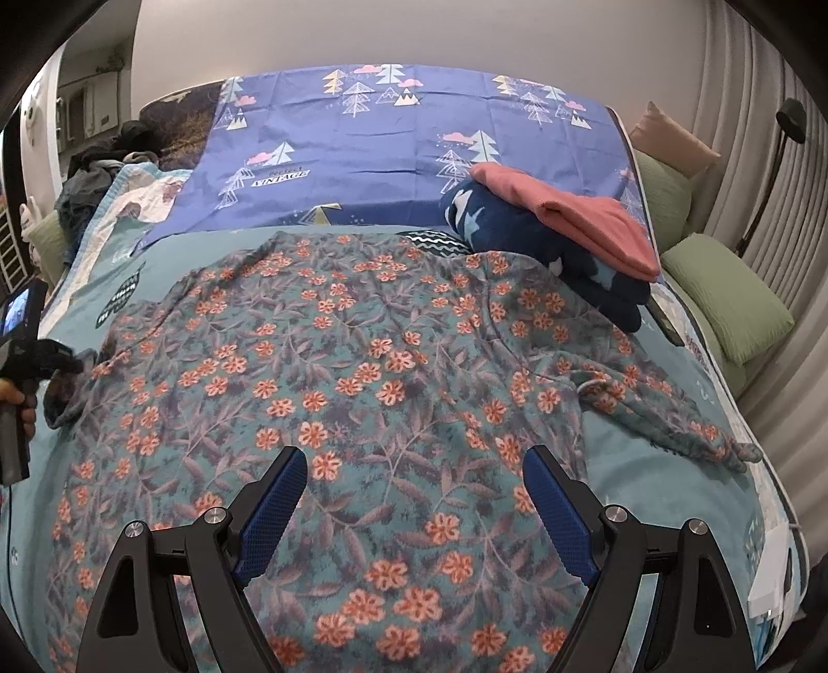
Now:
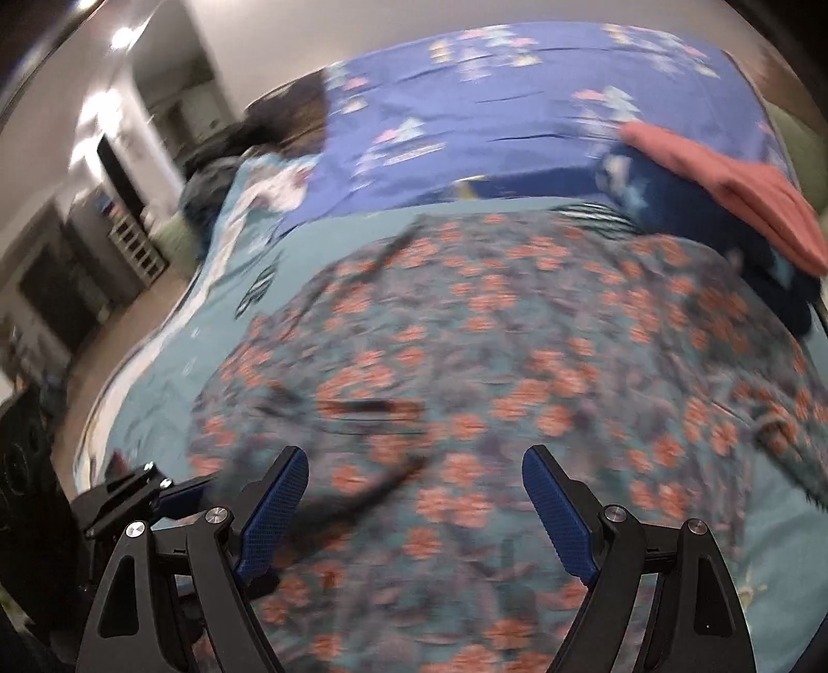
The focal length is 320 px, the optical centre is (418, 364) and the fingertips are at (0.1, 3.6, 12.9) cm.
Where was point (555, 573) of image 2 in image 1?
[413, 513]
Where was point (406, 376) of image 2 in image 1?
[261, 363]
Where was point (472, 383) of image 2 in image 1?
[318, 366]
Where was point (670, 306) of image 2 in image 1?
[492, 304]
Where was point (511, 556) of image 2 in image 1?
[367, 501]
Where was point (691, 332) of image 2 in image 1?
[511, 323]
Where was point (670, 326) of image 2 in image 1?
[492, 320]
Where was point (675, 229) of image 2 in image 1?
[503, 247]
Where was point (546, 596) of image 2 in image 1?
[409, 534]
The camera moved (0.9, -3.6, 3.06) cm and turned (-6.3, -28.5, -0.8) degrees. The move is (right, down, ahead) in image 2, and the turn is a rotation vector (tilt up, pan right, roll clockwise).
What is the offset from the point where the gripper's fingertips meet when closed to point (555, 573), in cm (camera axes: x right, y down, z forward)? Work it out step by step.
Match in image 1: (413, 513)
Lens distortion: too large to triangulate
Depth ≈ 11.7 cm
Right of the camera ≈ 6.5 cm
Down from the camera ≈ 9.9 cm
Offset = (right, down, depth) - fingertips = (6.5, 9.9, 11.7) - (0.1, 3.6, 12.9) = (6.4, 6.3, -1.2) cm
Between the fingers? no
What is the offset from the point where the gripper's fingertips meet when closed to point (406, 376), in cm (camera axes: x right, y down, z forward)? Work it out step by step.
Match in image 1: (261, 363)
Lens distortion: small
Without the rotation = (261, 363) rotated by (6.3, 28.5, 0.8) degrees = (431, 328)
Shift in y = 328 - 376 = -48 px
Pixels from centre = 328 - 364 = -36 px
Depth = (focal length × move down - pixels from centre × move ahead) / shift = (320 × (-3.6) - (-36) × 3.06) / (-48) = (-1152 - (-110.16)) / (-48) = -1041.84 / (-48) = 21.7 cm
Right of the camera = (x - centre x) × depth / focal length = (406 - 418) × 21.7 / 320 = -0.8 cm
Down from the camera = (y - centre y) × depth / focal length = (376 - 364) × 21.7 / 320 = 0.8 cm
Offset = (right, down, depth) - fingertips = (-0.8, 0.8, 21.7) - (0.1, 3.6, 12.9) = (-0.9, -2.8, 8.8) cm
Between the fingers? no
